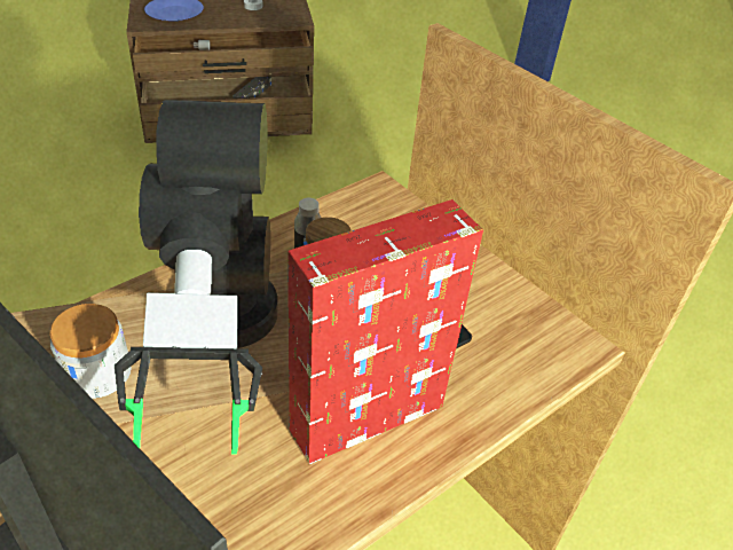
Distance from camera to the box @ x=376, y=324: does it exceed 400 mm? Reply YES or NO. YES.
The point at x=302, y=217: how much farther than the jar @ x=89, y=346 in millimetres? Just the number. 213
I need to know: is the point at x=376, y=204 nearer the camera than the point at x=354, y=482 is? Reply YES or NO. NO.
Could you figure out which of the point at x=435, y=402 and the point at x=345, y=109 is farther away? point at x=345, y=109
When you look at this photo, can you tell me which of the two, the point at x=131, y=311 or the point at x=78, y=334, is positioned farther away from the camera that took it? point at x=131, y=311
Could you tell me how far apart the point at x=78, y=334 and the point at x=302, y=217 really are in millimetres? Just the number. 366
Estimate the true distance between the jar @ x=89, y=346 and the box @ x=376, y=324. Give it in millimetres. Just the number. 365
